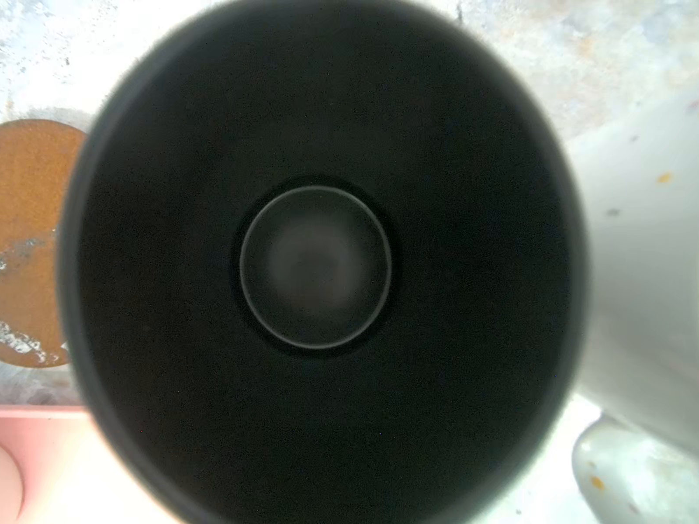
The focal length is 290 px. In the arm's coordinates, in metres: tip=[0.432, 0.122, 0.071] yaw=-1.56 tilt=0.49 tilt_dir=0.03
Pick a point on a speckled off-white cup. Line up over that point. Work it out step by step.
Speckled off-white cup: at (662, 272)
Spot straight below the gripper: (317, 370)
Gap right in the picture ≈ 0.063 m
Gap up in the picture ≈ 0.048 m
Picture right, in the arm's axes = (cos(yaw), sin(yaw)) = (cos(-1.56), sin(-1.56)) = (0.011, -1.000)
Picture up, in the arm's axes = (-sin(yaw), cos(yaw)) = (1.000, 0.011)
Move = gap right * picture right + gap up * picture up = 0.063 * (0.011, -1.000) + 0.048 * (1.000, 0.011) = (0.049, -0.062) m
New position = tip + move = (0.432, 0.122) + (0.049, -0.062) = (0.481, 0.060) m
Distance to move = sqrt(0.049^2 + (-0.062)^2) = 0.079 m
Lined up to begin with (within 0.02 m)? 0.079 >= 0.02, so no
